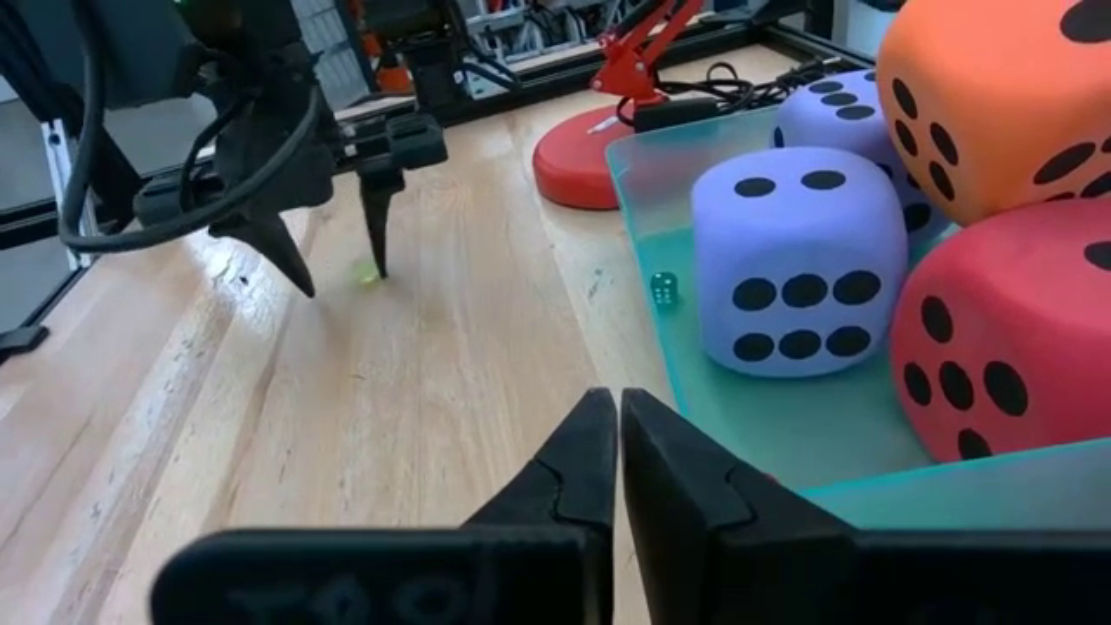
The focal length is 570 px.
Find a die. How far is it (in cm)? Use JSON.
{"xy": [795, 216], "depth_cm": 21.7}
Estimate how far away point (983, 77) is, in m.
0.174
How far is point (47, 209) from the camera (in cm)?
61.7
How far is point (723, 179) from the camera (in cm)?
25.1
